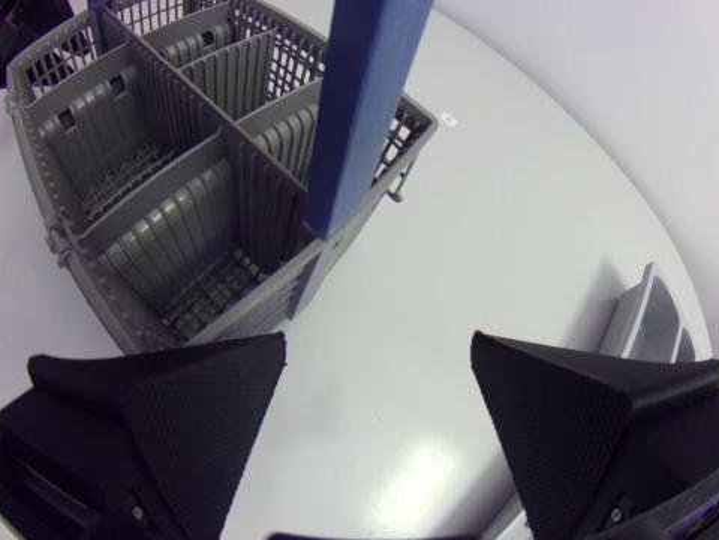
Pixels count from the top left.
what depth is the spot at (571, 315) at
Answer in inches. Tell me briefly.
The camera sees the spot at (571, 315) at a depth of 11.0 in.
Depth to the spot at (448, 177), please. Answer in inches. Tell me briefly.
From the lens, the spot at (448, 177) is about 11.7 in away.
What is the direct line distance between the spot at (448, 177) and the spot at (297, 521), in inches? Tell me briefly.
Between the spot at (448, 177) and the spot at (297, 521), the distance is 11.7 in.
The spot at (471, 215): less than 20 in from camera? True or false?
true
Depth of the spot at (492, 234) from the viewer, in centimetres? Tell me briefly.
The z-distance from the camera to the spot at (492, 234) is 28.5 cm.
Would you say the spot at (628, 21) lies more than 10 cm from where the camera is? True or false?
true
